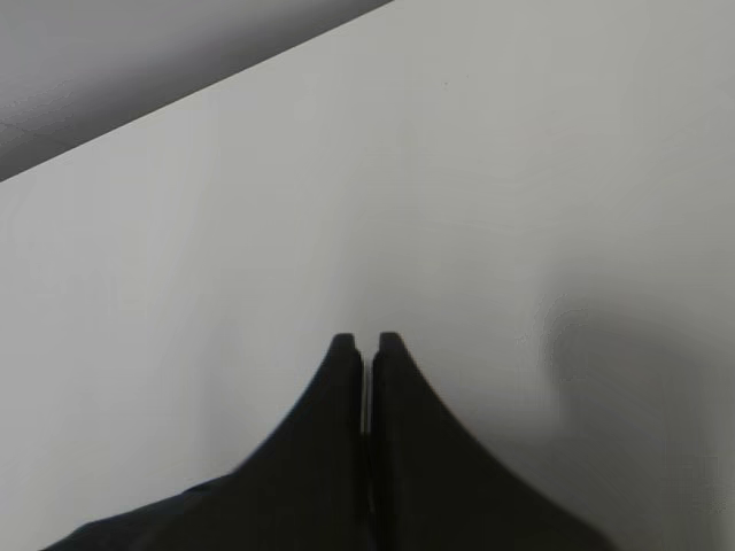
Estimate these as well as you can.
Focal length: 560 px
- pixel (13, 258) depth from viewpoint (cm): 38
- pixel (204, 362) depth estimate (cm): 27
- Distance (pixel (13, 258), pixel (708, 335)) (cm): 40
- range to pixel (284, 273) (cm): 25
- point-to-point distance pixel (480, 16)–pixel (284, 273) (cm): 14
